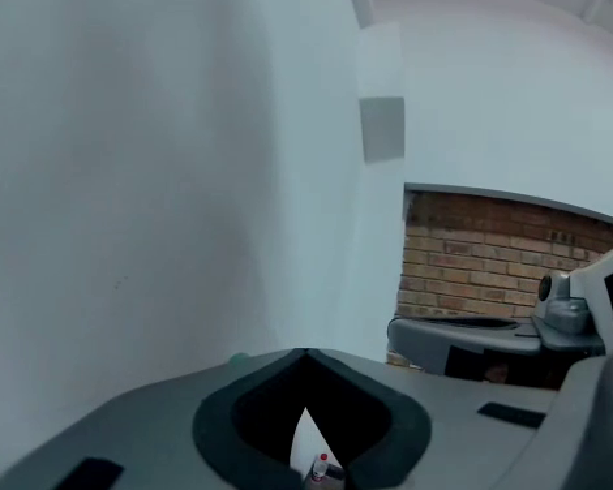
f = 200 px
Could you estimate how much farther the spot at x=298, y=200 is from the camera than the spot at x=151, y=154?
17.2 cm
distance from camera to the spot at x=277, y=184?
21.4 cm
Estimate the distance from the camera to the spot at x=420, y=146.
64.0 cm
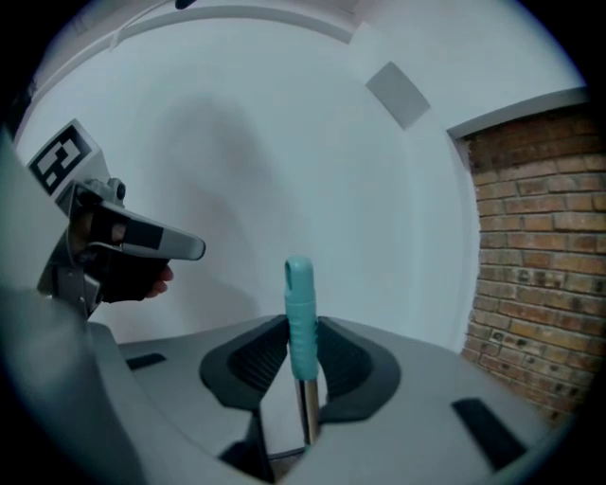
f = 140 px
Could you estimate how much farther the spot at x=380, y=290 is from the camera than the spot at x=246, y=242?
11.6 cm
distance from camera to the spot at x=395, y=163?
37.9 cm
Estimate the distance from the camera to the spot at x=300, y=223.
27.9 cm
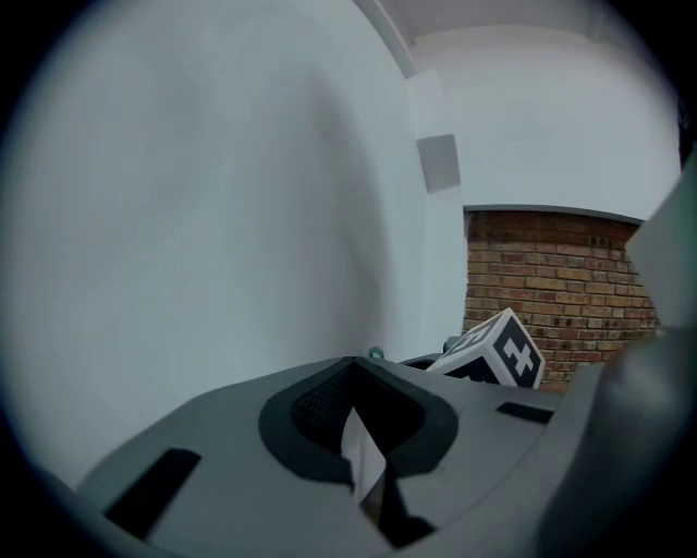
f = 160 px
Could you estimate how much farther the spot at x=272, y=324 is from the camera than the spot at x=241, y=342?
2.2 cm
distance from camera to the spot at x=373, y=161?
23.3 cm
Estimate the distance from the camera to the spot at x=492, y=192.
50.4 cm
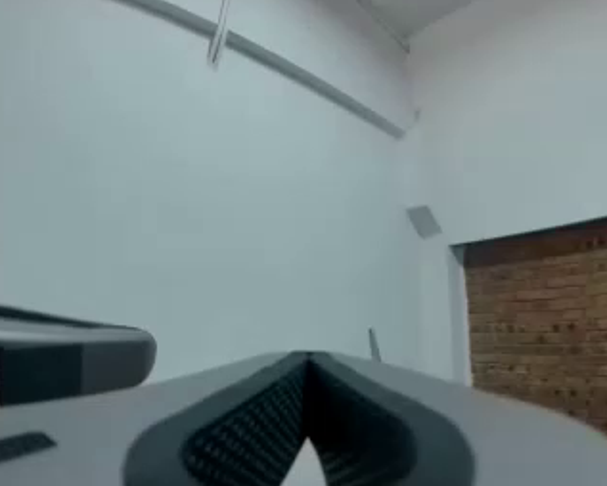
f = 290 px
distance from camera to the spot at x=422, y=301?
159.5 cm
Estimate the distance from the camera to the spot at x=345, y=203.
127.1 cm
